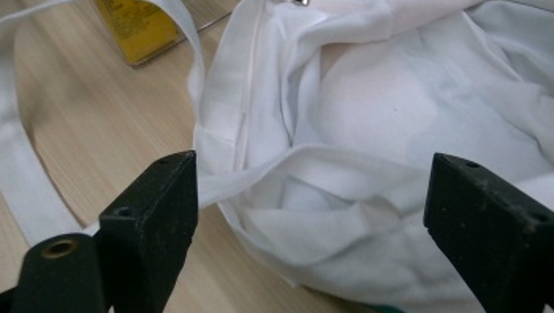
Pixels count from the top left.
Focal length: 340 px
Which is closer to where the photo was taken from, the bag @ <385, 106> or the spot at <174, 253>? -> The spot at <174, 253>.
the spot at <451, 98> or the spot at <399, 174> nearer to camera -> The spot at <399, 174>.
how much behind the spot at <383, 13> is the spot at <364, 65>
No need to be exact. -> Roughly 35 mm.
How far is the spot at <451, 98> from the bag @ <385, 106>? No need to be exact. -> Roughly 45 mm.
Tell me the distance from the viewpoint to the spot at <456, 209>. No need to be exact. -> Roughly 85 mm.
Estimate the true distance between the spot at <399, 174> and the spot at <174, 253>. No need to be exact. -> Roughly 96 mm.
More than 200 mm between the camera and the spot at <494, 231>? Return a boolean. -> False
